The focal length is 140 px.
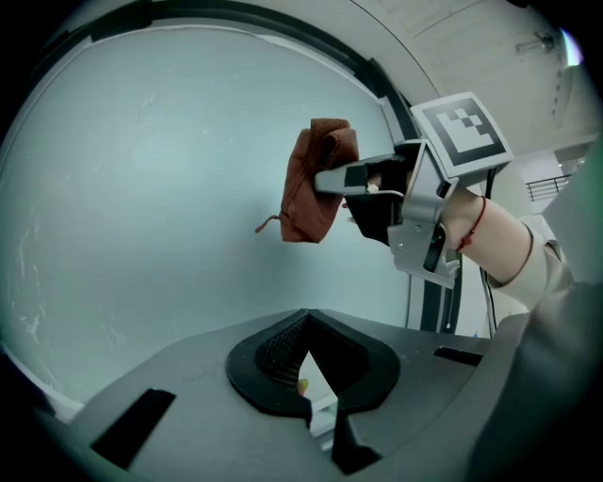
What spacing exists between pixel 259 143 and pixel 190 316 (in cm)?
31.1

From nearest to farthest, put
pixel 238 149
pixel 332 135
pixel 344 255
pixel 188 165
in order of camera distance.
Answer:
pixel 332 135 → pixel 188 165 → pixel 238 149 → pixel 344 255

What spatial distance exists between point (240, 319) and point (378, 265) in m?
0.341

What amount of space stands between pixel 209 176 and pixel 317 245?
0.724 ft

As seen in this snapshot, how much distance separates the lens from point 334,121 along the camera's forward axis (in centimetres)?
11.3

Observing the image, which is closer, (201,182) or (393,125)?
(201,182)

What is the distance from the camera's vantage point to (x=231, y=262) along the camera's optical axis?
196 mm

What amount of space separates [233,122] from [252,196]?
0.521ft

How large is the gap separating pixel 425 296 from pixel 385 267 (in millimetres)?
233

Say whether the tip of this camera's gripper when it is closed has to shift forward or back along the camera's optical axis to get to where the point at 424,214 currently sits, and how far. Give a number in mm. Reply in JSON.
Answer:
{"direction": "back", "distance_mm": 25}

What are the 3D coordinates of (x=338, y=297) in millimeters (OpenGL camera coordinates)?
(75, -119, -281)

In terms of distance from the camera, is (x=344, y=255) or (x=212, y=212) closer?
(x=212, y=212)

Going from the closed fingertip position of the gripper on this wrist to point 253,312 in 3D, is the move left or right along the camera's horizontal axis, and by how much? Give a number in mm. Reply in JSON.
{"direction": "left", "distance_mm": 85}

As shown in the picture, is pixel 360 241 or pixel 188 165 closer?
pixel 188 165

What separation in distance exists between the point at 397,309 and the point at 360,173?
1.536 feet

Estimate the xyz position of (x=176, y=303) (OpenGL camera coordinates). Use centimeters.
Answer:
(-17.8, -8.9, -15.3)

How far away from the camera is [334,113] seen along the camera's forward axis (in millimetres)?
342

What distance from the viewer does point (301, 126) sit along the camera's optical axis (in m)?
0.279

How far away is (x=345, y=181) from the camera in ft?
0.424

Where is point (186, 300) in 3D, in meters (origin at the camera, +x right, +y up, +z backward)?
(-0.165, -0.085, -0.160)

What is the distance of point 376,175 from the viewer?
4.48 inches

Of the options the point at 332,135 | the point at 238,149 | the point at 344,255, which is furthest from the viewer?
the point at 344,255

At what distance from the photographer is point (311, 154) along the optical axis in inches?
5.47

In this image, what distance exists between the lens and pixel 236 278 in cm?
19.7

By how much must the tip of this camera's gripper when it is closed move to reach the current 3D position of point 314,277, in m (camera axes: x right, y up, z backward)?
(0.013, -0.014, -0.148)

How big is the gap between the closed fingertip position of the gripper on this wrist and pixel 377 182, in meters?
0.123

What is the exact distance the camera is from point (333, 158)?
0.126 meters
